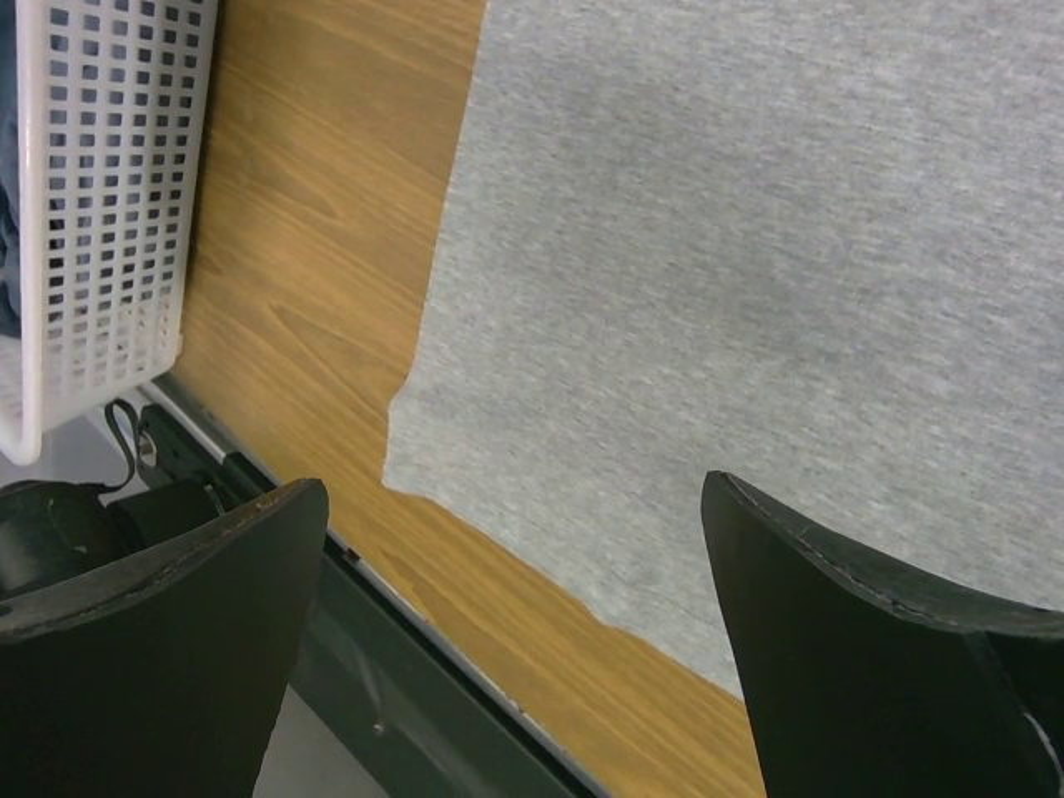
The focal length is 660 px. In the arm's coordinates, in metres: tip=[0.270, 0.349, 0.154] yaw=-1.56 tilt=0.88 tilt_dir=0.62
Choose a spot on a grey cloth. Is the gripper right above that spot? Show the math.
Grey cloth: pixel (752, 240)
Where the gripper would land: (704, 404)
Gap right in the picture ~ 0.016 m
Gap up in the picture ~ 0.059 m
Picture right, in the arm's axes = (cos(yaw), sin(yaw)) = (cos(-1.56), sin(-1.56)) = (0.011, -1.000)
Picture up, in the arm's axes = (-sin(yaw), cos(yaw)) = (1.000, 0.011)
Move = gap right * picture right + gap up * picture up = 0.016 * (0.011, -1.000) + 0.059 * (1.000, 0.011) = (0.059, -0.015) m
Goal = tip + move = (0.270, 0.349) + (0.059, -0.015) = (0.329, 0.334) m
Distance to move = sqrt(0.059**2 + (-0.015)**2) = 0.061 m
Lined up (within 0.02 m)? 0.061 >= 0.02, so no
